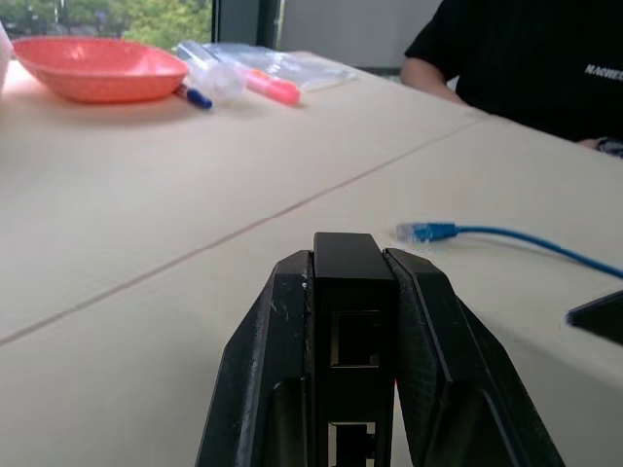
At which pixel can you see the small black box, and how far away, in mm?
(355, 311), 75 mm

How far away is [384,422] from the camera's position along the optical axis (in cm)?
8.1

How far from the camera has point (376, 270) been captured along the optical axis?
7.8cm

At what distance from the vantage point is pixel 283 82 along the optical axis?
436mm

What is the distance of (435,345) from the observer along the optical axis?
6.1 centimetres

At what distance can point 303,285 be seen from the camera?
0.073m

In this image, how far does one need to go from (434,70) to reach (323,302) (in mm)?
878

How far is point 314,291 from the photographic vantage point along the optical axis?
0.075 m

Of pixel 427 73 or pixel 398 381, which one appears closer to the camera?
pixel 398 381

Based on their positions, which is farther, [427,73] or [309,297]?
[427,73]

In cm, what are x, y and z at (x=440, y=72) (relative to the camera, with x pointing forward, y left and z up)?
(82.8, -27.9, 35.2)

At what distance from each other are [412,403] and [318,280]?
28 millimetres

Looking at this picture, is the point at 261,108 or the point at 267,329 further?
the point at 261,108

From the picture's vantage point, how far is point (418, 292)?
2.74 inches

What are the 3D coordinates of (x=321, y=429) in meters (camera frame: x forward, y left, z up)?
(0.081, -0.002, -0.041)

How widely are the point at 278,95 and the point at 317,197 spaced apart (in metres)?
0.221

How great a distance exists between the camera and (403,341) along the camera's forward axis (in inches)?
2.87

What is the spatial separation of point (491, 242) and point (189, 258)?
0.578 feet
